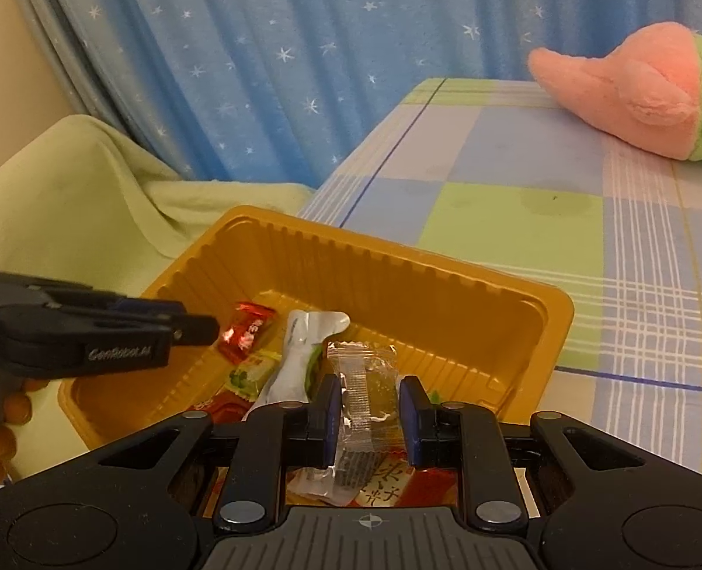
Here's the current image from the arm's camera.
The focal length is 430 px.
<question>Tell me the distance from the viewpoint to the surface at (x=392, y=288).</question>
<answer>0.270 m.</answer>
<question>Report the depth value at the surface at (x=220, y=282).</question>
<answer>0.338 m.</answer>
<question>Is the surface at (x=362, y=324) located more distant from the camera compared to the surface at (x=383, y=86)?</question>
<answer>No.</answer>
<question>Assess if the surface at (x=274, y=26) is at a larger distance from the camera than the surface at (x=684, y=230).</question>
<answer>Yes.</answer>
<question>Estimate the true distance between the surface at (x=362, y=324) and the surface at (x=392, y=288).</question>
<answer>0.048 m.</answer>
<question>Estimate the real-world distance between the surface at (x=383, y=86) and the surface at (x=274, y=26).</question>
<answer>0.223 m.</answer>
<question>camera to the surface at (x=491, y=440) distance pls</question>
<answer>0.078 m.</answer>
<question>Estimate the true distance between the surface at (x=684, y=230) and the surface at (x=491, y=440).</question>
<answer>0.321 m.</answer>
